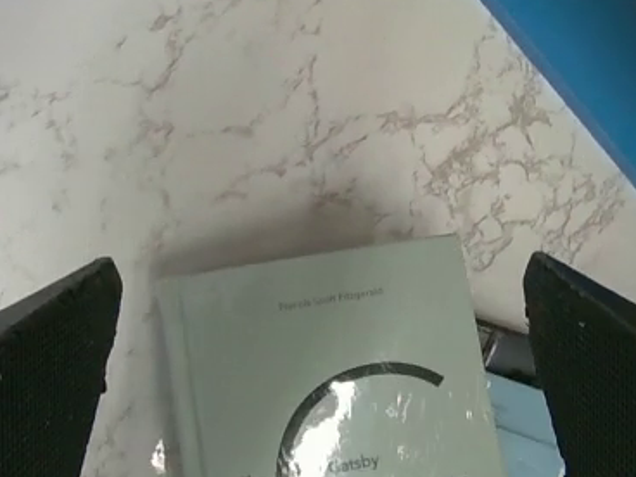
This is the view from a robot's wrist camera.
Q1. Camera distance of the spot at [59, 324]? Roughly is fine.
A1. 5 inches.

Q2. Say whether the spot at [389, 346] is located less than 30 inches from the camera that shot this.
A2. Yes.

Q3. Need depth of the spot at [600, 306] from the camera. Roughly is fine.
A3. 4 inches.

